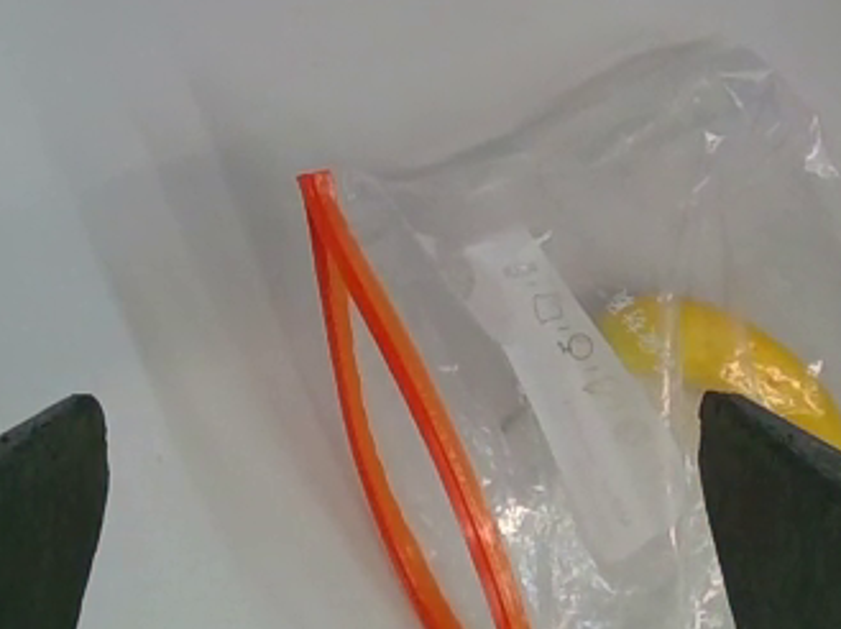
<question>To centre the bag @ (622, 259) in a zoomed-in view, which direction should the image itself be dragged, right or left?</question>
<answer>left</answer>
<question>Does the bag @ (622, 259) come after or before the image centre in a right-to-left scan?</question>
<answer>before</answer>
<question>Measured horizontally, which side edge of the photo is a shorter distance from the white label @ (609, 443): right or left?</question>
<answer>right</answer>
